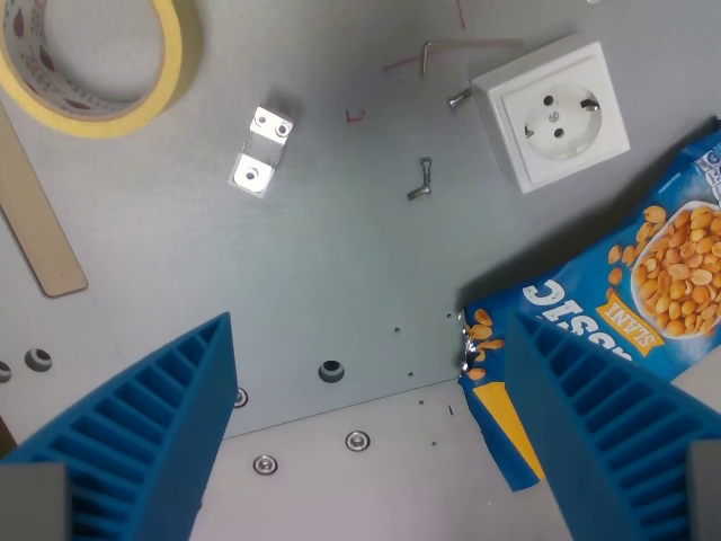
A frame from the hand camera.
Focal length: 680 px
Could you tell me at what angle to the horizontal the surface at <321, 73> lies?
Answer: 0°
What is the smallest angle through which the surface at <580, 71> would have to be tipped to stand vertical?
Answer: 74°
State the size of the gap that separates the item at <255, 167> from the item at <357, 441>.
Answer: 19.1 centimeters
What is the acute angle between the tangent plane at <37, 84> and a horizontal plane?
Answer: 89°
